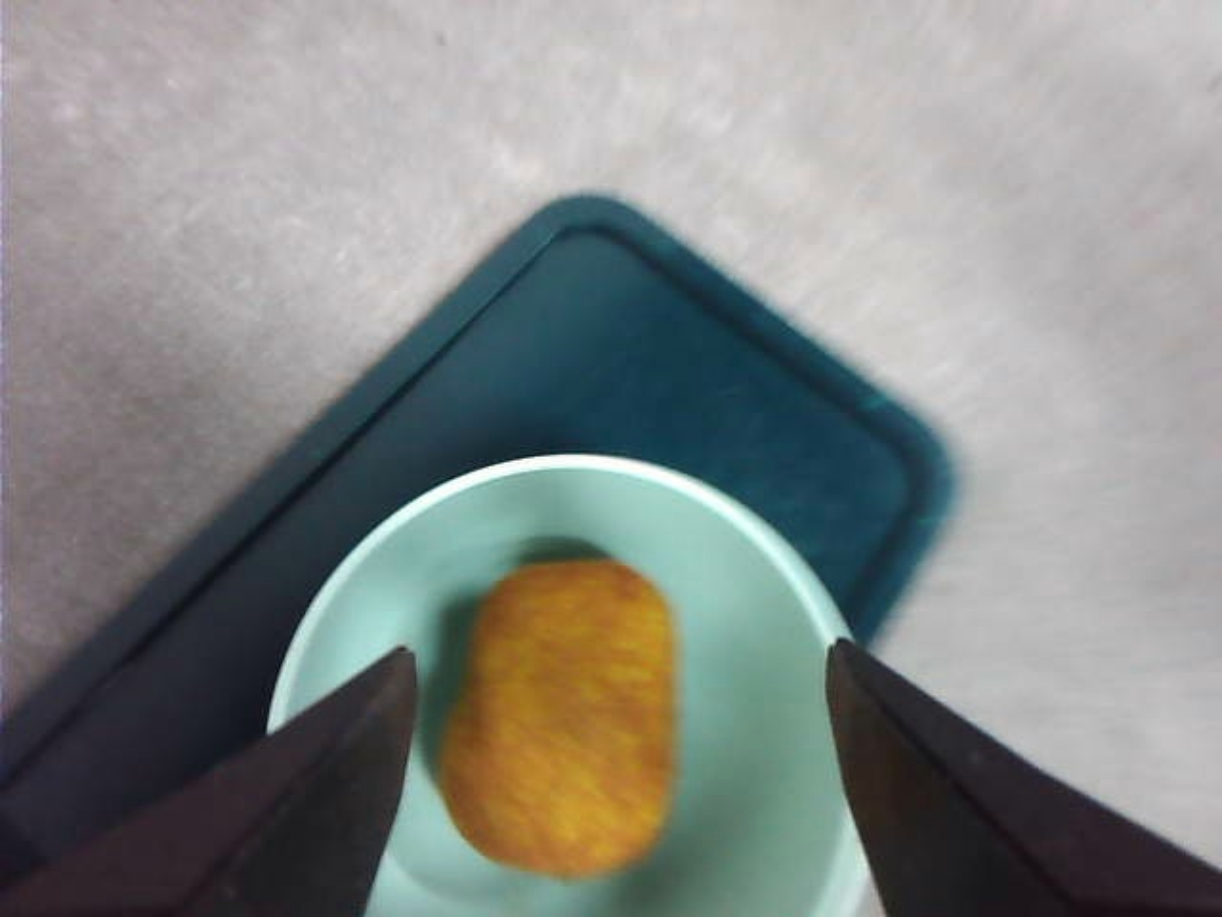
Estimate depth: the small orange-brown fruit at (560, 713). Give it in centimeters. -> 18.9 centimeters
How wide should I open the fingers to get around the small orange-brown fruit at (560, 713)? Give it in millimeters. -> 53 millimeters
